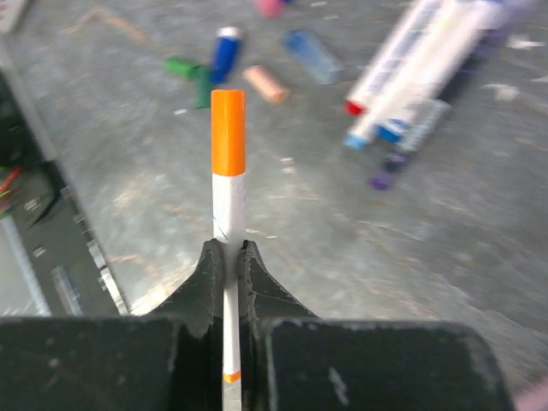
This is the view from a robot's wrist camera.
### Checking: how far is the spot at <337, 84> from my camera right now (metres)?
0.243 m or so.

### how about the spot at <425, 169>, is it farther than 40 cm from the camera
No.

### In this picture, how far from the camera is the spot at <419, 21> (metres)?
Close to 0.211 m.

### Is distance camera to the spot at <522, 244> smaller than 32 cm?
Yes.

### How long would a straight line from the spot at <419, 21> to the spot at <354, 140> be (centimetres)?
I'd say 7.2 cm.

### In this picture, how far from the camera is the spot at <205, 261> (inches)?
4.6 in.

